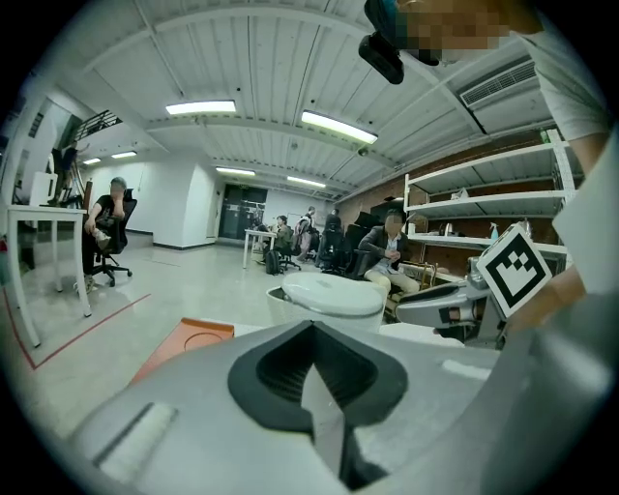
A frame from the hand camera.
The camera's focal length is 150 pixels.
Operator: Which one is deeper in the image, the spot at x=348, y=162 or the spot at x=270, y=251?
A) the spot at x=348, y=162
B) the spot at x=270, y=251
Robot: A) the spot at x=348, y=162
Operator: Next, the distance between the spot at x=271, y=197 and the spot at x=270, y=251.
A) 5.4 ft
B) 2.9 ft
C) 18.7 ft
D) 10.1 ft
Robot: D) 10.1 ft
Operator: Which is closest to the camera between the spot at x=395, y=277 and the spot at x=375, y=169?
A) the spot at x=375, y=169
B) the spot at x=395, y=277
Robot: B) the spot at x=395, y=277
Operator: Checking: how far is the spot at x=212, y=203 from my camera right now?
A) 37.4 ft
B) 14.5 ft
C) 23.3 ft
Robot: B) 14.5 ft
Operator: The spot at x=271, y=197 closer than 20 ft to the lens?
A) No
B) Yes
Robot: B) Yes
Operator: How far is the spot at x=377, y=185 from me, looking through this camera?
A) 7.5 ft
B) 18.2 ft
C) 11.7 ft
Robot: C) 11.7 ft
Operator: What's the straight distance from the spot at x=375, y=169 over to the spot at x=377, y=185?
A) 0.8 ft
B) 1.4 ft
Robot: B) 1.4 ft
